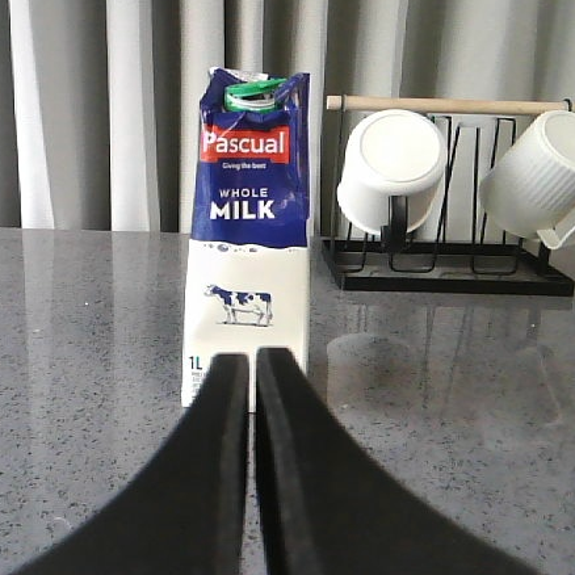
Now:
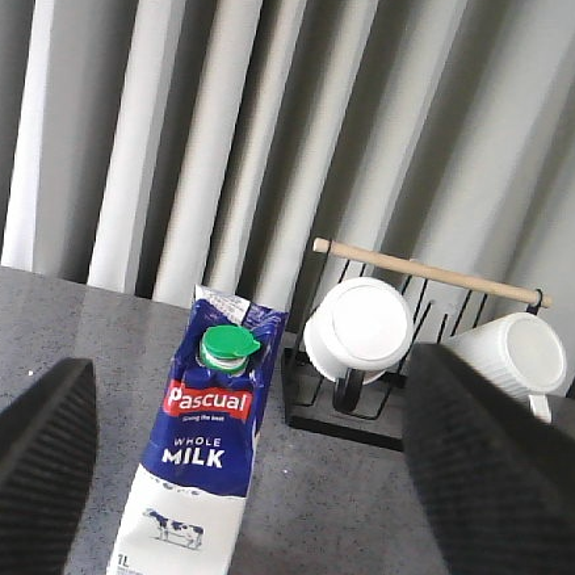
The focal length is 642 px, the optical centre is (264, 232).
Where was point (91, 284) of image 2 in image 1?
[115, 229]
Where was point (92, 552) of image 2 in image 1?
[163, 386]
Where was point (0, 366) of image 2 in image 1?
[37, 286]
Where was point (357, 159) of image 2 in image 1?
[352, 36]
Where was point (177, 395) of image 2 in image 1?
[211, 139]
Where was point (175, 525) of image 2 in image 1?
[240, 298]
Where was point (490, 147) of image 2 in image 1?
out of view
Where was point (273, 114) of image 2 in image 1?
[258, 6]
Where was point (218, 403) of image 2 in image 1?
[256, 149]
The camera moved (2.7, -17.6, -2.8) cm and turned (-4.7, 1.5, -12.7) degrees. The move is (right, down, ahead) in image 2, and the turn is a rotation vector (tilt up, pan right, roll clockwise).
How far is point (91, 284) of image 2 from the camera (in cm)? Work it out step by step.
Match in image 1: (115, 229)
Lens distortion: small
Without the rotation = (115, 229) rotated by (4.7, -1.5, 12.7) degrees = (107, 141)
Disparity in y = 141 - 284 = -143 px
Pixels from centre = 141 - 232 = -91 px
Depth = (focal length * move down - pixels from centre * move ahead) / disparity = (642 * (-17.6) - (-91) * (-2.8)) / (-143) = (-11299.2 - 254.8) / (-143) = -11554 / (-143) = 80.8 cm
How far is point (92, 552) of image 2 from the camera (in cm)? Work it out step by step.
Match in image 1: (163, 386)
Lens distortion: small
Without the rotation = (163, 386) rotated by (4.7, -1.5, 12.7) degrees = (122, 305)
Disparity in y = 305 - 552 = -247 px
Pixels from centre = 305 - 232 = 73 px
Depth = (focal length * move down - pixels from centre * move ahead) / disparity = (642 * (-17.6) - 73 * (-2.8)) / (-247) = (-11299.2 - (-204.4)) / (-247) = -11094.8 / (-247) = 44.9 cm
